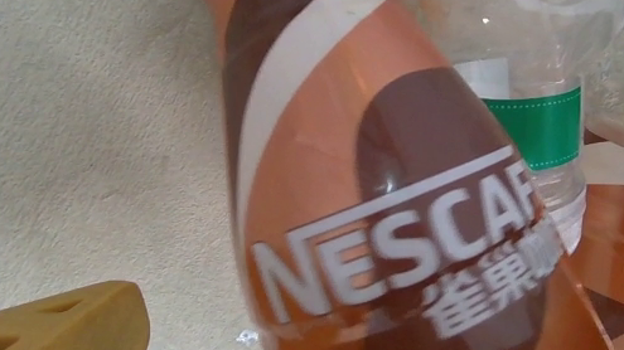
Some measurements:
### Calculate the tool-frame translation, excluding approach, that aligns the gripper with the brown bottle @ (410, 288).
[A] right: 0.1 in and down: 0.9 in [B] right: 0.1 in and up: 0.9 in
B

